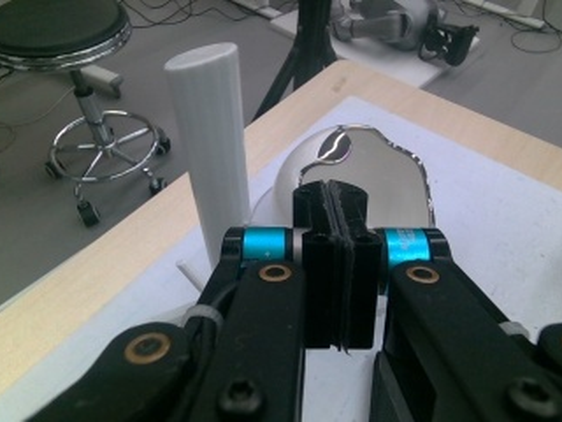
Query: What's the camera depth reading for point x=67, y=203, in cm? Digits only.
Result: 119.8
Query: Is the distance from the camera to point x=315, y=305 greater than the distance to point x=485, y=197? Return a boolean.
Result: false
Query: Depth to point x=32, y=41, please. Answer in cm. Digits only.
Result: 81.7
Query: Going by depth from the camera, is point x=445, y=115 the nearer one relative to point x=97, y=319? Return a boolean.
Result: false
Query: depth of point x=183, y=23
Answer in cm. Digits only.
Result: 195.0
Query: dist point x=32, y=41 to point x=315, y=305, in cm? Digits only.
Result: 97.9
